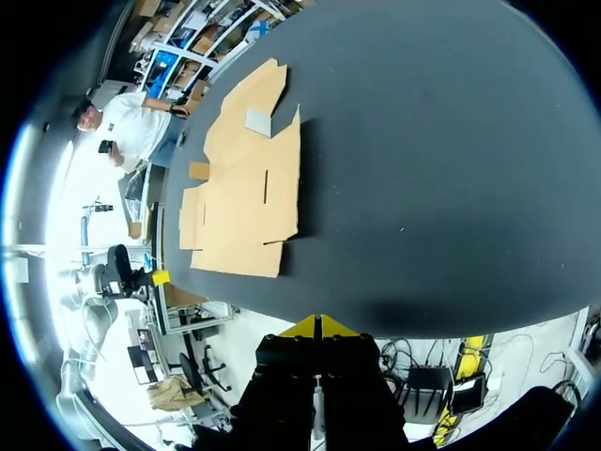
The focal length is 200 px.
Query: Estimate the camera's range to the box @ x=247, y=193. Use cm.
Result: 25.2 centimeters
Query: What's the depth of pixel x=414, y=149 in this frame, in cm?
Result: 13.2 centimeters
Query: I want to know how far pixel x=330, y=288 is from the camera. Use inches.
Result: 6.8 inches
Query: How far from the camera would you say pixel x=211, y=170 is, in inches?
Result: 13.3 inches
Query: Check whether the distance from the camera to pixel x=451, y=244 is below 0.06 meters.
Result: No
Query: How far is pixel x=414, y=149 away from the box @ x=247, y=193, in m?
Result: 0.210 meters
